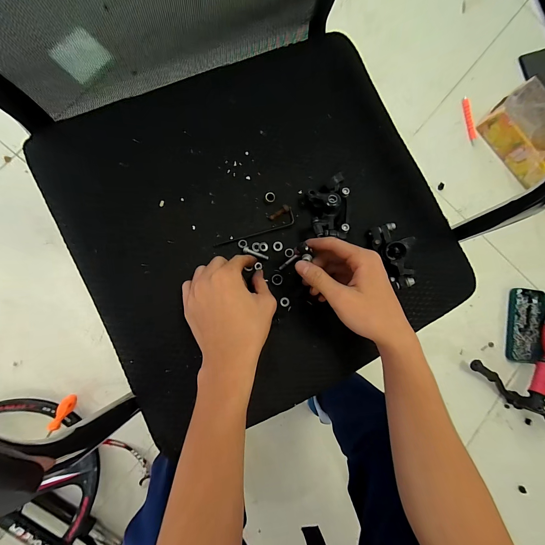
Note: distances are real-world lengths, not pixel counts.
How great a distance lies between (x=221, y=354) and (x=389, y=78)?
1010 mm

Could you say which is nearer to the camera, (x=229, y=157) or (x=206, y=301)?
(x=206, y=301)

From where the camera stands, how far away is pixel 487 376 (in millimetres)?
837

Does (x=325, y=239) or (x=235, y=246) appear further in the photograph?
(x=235, y=246)

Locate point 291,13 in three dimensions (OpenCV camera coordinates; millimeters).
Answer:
(25, -352, 354)

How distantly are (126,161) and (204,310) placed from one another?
218mm

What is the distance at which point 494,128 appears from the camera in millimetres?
871

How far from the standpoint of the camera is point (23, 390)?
26.53 inches

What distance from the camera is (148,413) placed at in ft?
1.012

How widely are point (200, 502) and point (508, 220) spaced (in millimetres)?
428

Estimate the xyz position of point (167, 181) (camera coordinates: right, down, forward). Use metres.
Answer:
(-0.130, -0.113, 0.324)

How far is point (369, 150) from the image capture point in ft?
1.147

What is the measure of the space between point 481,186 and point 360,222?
0.803 metres

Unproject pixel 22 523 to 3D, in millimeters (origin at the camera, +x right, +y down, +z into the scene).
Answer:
(-540, 542, 565)

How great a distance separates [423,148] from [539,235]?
0.538 meters

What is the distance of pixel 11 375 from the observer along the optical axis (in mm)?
687

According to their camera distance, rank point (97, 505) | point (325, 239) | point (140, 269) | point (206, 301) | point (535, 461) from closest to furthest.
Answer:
point (206, 301), point (325, 239), point (140, 269), point (97, 505), point (535, 461)

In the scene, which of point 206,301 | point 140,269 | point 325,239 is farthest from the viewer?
point 140,269

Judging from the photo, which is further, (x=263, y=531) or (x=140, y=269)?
(x=263, y=531)

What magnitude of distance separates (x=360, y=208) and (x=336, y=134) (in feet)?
0.342

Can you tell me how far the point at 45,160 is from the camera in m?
0.320

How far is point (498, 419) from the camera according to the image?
86.8cm

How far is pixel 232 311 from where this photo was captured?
243 mm
